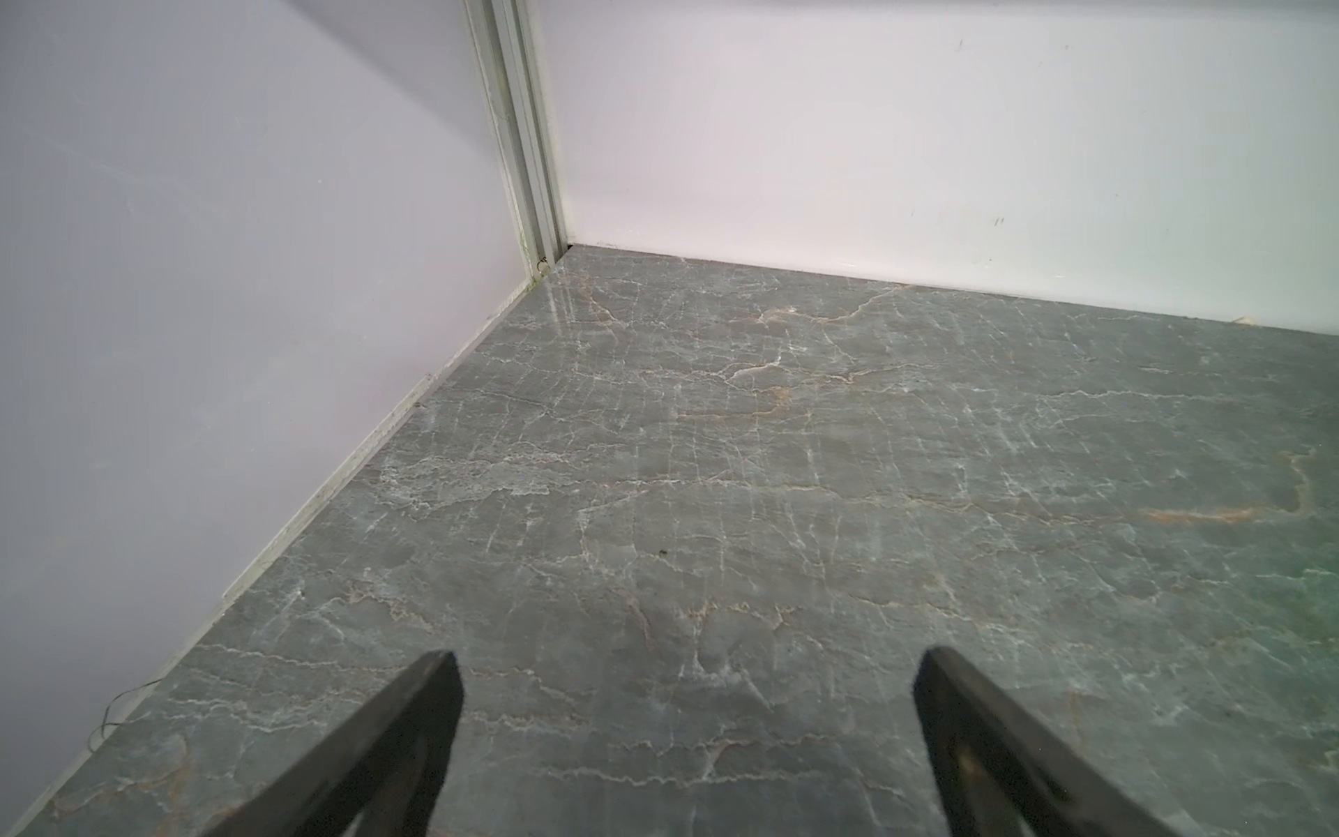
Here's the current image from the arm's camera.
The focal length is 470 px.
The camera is 19.9 cm above the table.
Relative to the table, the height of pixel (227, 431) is 3.1 cm.
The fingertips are 9.7 cm off the table.
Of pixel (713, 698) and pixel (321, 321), pixel (321, 321) is higher.
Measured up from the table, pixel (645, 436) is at 0.0 cm.
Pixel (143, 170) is 13.9 cm above the table.
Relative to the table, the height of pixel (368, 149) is 11.6 cm.
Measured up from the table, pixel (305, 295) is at 6.5 cm.
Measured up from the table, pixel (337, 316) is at 4.6 cm.
